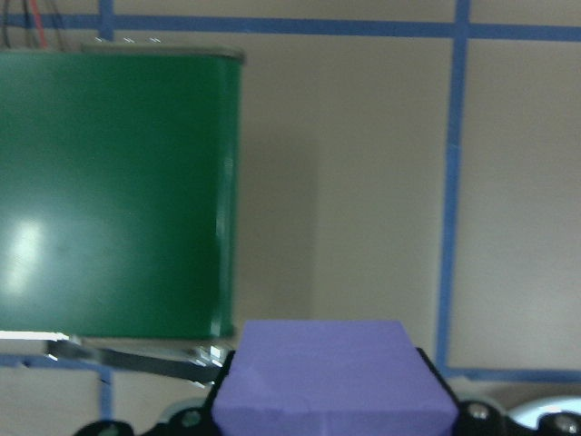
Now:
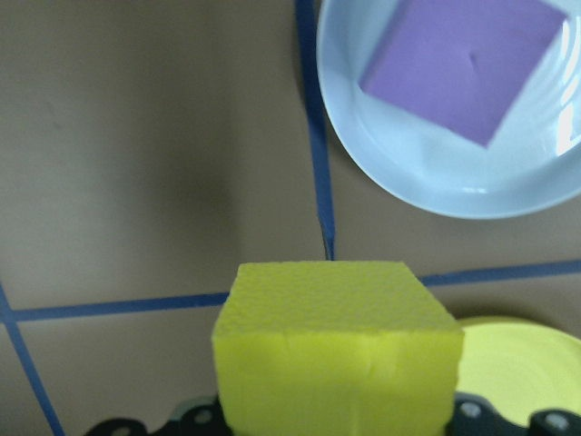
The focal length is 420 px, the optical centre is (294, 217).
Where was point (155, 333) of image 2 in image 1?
out of view
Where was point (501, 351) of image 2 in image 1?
out of view
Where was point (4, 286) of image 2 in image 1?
out of view
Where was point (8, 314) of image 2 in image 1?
out of view
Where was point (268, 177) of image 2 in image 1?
out of view
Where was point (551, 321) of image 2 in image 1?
out of view
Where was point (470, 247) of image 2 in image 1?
out of view
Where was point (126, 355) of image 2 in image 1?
out of view
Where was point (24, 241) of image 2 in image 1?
out of view
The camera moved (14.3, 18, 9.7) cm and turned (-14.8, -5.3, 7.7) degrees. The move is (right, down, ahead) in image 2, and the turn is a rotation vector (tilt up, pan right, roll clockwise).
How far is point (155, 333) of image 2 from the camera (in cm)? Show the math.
In image 1: out of view, so can't triangulate
Estimated depth ≈ 31.8 cm
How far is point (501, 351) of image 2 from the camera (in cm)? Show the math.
In image 1: out of view, so can't triangulate
Estimated depth ≈ 31.1 cm
